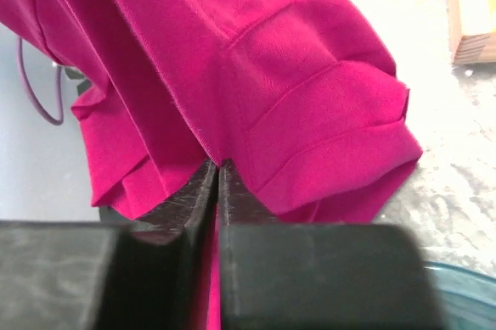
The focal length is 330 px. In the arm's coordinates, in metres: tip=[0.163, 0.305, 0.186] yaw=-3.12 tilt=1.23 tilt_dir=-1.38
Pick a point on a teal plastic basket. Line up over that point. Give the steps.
Teal plastic basket: at (463, 310)
Going straight down, the gripper lands at: (308, 201)
Gap right in the image ≈ 0.103 m
Gap up in the image ≈ -0.078 m
Image right, in the arm's axes = (cos(yaw), sin(yaw)) = (cos(-3.12), sin(-3.12)) = (-1.000, -0.022)
Image up, in the arm's axes = (-sin(yaw), cos(yaw)) = (0.022, -1.000)
Move = gap right × image right + gap up × image up = 0.103 × (-1.000, -0.022) + (-0.078) × (0.022, -1.000) = (-0.105, 0.076) m
Goal = tip + move = (0.163, 0.305) + (-0.105, 0.076) = (0.058, 0.381) m
Distance to move = √((-0.105)² + 0.076²) = 0.130 m
Lined up before the move (within 0.02 m)? 0.130 ≥ 0.02, so no
